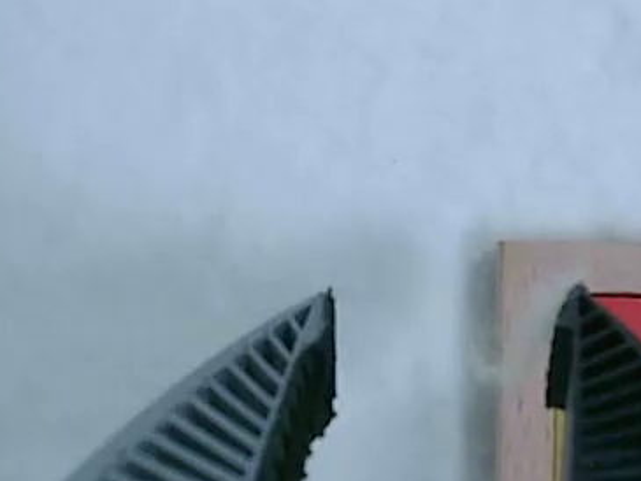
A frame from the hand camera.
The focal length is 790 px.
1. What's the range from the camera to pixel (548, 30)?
15.2 centimetres
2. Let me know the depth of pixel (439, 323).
15.4 centimetres
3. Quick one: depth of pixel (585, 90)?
15.1 centimetres
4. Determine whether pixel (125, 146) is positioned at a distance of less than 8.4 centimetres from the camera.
No
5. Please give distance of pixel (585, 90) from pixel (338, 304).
6.4 centimetres
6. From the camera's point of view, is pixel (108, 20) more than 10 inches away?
No
